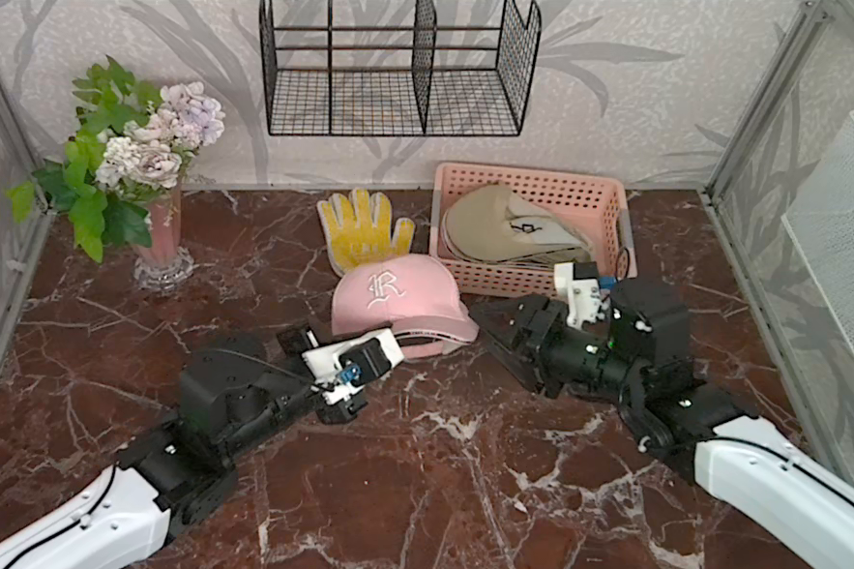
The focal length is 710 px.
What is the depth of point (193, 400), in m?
0.547
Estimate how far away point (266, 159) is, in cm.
123.4
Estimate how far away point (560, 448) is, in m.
0.936
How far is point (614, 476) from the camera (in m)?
0.913
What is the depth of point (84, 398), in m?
0.981
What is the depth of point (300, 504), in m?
0.884
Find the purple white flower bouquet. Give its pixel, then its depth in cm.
(133, 142), 85.2 cm
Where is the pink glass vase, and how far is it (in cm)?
(164, 266), 108.6 cm
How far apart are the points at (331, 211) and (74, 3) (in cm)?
49.1
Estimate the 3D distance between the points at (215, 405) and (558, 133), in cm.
85.3
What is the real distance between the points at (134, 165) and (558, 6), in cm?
63.6
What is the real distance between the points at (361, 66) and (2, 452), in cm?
74.0
